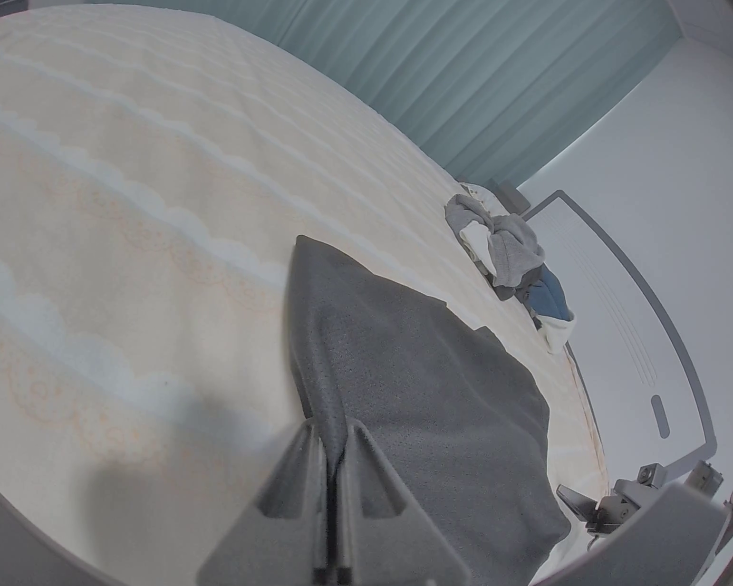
Query: what depth is pixel [188, 286] at
a. 41 mm
b. 184 mm
c. 389 mm
d. 87 mm
Result: d
Query: Report the point-to-point distance between pixel [188, 286] and pixel [510, 118].
a. 19394 mm
b. 8824 mm
c. 4015 mm
d. 1827 mm
Result: d
Query: Depth order question: does pixel [371, 378] come after pixel [495, 327] going away from the camera?
a. Yes
b. No
Result: b
Query: Please determine whether pixel [236, 172] is closer to the camera than pixel [510, 118].
a. Yes
b. No
Result: a
Query: What's the z-distance of pixel [314, 212] from the camera?
a. 178 mm
b. 304 mm
Result: a
